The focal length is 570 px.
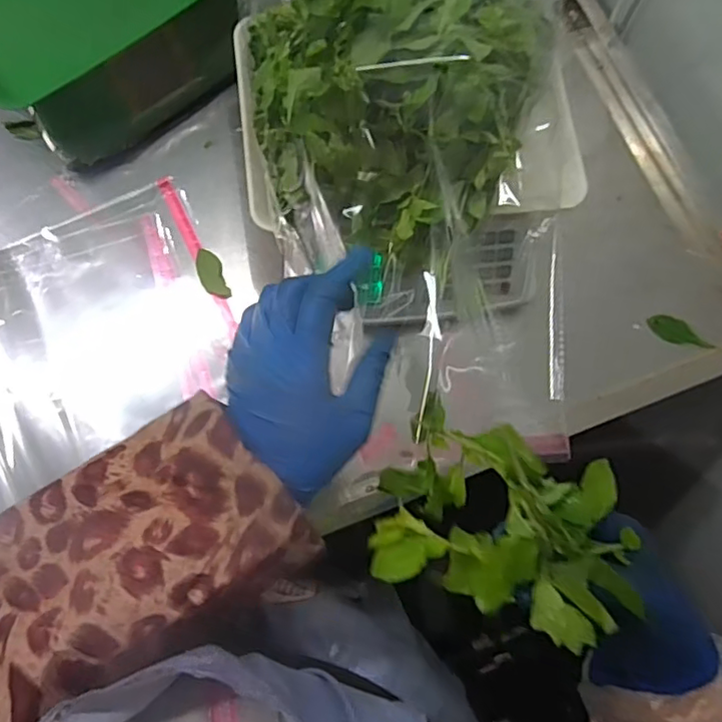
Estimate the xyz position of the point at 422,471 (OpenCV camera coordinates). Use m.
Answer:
(0.034, 0.068, 0.370)

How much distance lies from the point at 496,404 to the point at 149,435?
0.363 metres

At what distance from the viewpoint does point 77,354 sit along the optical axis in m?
0.499

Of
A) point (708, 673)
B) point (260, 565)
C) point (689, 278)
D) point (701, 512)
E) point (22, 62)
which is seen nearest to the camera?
point (260, 565)

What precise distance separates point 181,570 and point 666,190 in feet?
1.991

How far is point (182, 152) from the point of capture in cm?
56.5

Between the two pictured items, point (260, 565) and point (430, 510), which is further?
point (430, 510)

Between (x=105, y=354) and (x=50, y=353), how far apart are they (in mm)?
51

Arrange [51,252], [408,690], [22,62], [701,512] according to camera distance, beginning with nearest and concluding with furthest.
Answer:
[408,690], [22,62], [51,252], [701,512]

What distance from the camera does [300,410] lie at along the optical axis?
29.9 centimetres

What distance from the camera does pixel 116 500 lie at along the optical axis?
28.5 centimetres

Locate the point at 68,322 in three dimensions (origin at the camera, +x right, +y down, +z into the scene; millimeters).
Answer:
(-278, -36, 503)

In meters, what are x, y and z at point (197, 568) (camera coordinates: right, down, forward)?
(-0.080, 0.100, 0.269)

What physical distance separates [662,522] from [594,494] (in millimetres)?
721

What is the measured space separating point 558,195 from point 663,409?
549 mm

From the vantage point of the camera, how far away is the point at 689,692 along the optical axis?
35.2cm

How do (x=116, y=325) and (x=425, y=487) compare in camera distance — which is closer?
(x=425, y=487)

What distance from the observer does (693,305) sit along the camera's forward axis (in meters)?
0.622

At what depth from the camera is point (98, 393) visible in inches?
19.69

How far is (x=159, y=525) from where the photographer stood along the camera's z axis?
280 millimetres

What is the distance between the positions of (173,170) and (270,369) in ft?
1.179

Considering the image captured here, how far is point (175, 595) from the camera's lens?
262mm

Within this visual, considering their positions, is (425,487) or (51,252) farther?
(51,252)
